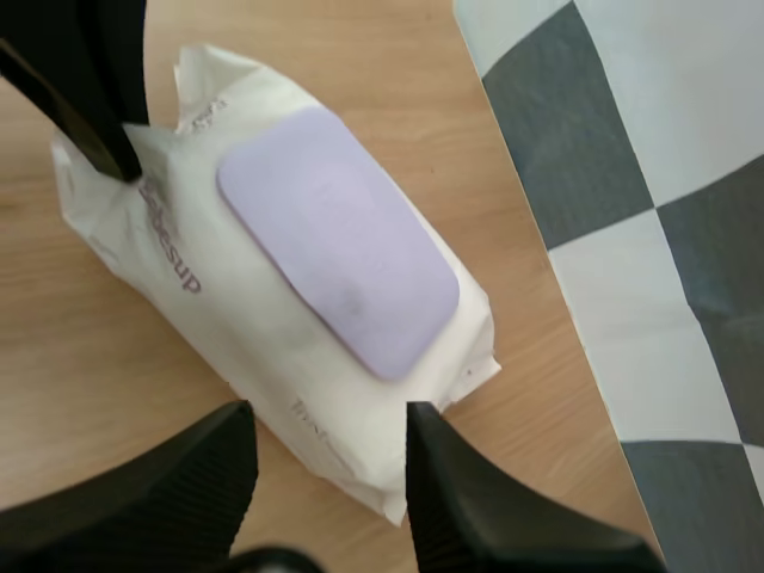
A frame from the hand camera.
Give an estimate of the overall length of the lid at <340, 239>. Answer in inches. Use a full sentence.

In the real world, the longest dimension of the lid at <340, 239> is about 4.4 in.

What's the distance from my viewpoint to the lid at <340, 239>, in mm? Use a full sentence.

From the lens, the lid at <340, 239> is about 191 mm away.

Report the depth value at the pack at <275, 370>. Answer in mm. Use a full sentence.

The distance from the camera to the pack at <275, 370> is 181 mm.

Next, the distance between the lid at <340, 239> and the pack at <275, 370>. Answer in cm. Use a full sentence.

Between the lid at <340, 239> and the pack at <275, 370>, the distance is 5.9 cm.

